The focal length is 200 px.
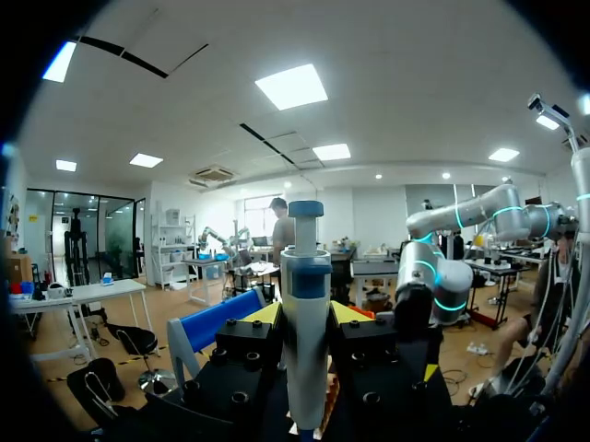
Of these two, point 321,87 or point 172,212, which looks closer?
point 321,87

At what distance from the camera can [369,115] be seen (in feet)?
6.92

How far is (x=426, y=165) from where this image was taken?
3.43 metres

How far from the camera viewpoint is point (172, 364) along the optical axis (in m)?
0.26

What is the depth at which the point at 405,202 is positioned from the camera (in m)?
5.01

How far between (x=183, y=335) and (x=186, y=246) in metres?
4.92

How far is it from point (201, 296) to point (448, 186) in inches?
274.25

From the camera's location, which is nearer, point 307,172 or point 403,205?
point 307,172

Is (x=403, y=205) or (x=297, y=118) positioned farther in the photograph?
(x=403, y=205)

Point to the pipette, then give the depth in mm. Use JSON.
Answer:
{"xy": [304, 304], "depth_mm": 94}

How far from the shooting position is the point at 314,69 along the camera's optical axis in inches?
50.68

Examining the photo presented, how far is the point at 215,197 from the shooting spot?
5.54 m

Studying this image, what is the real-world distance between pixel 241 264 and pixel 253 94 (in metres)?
2.07

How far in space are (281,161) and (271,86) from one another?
7.283 ft

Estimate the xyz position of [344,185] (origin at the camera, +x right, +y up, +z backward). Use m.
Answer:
(1.092, 1.255, -5.264)

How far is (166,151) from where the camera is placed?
98.24 inches

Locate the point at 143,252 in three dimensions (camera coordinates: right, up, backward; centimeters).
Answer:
(-461.5, -62.9, -416.3)

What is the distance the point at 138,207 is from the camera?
4.05m
